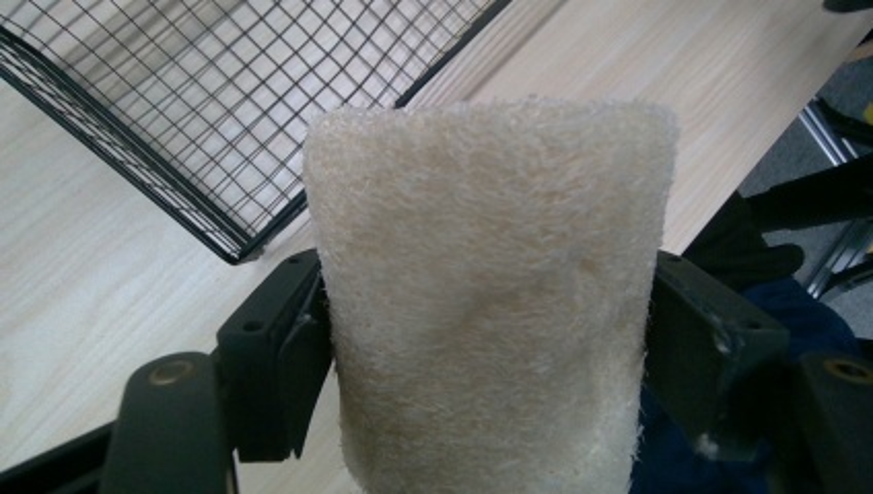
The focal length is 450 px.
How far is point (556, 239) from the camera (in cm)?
6.5
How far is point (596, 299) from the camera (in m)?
0.071
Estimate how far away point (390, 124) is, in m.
0.063
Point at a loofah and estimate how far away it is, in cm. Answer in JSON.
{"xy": [486, 204], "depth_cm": 6.3}
